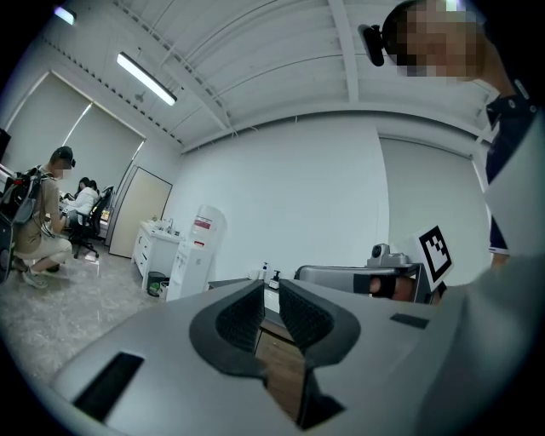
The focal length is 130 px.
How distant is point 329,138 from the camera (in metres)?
1.25

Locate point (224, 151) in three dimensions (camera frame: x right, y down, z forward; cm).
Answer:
(-85.0, -117.5, 206.5)

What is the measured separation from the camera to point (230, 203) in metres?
1.53

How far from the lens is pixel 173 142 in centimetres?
266.4

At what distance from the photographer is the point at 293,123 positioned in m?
1.59

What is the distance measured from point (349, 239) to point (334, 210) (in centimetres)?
26.6

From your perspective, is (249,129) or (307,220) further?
(249,129)

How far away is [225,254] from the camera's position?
1.31m

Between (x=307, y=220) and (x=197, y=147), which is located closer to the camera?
(x=307, y=220)

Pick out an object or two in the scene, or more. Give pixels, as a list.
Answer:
- water dispenser [199, 250]

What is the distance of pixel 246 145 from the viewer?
1837 millimetres

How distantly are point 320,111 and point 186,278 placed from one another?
2.45 m

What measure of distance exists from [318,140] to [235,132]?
57.96 inches

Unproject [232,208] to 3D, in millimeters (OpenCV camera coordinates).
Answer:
(-480, -105, 1494)

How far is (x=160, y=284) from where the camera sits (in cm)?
120.4

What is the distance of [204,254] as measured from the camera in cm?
126.2

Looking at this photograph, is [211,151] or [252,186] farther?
[211,151]

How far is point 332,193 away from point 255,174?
91.9 centimetres
